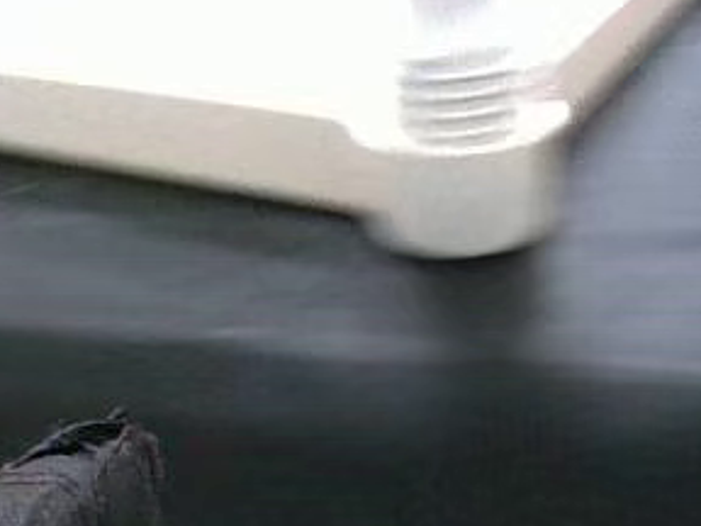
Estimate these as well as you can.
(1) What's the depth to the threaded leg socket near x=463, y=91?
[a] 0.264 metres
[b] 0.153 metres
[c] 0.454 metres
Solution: [a] 0.264 metres
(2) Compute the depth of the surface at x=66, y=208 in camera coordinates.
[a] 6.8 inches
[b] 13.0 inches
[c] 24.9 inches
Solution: [b] 13.0 inches
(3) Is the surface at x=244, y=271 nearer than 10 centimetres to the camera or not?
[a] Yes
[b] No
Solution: [b] No
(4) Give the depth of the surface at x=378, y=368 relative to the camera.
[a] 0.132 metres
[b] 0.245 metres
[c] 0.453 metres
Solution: [b] 0.245 metres
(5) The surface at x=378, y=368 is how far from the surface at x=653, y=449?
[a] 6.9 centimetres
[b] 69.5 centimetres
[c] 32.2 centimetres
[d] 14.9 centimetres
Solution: [a] 6.9 centimetres
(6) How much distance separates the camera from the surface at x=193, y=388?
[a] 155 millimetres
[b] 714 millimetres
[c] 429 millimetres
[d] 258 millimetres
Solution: [d] 258 millimetres
